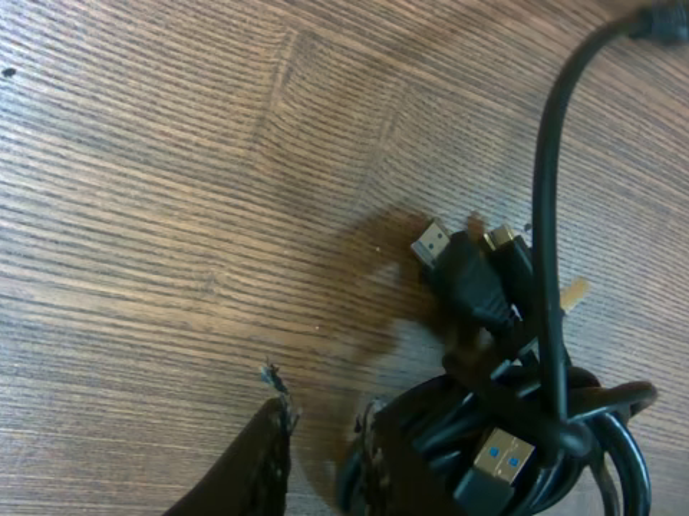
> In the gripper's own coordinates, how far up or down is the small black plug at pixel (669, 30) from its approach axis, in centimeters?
up: 7.3
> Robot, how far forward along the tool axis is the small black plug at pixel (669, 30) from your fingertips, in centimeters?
11.8
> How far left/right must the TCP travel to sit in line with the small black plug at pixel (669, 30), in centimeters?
right: 12.4
